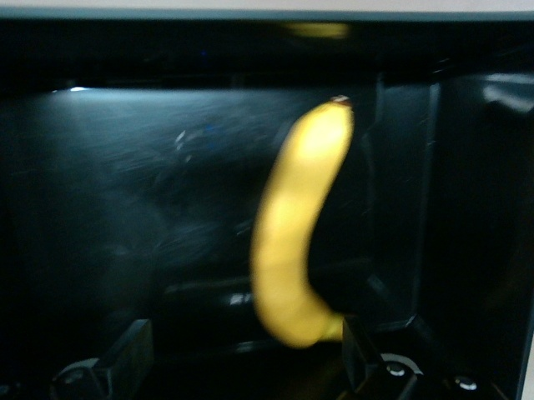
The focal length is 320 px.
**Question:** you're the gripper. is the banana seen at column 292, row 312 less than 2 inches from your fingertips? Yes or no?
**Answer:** no

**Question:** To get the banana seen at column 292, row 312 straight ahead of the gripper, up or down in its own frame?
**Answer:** down

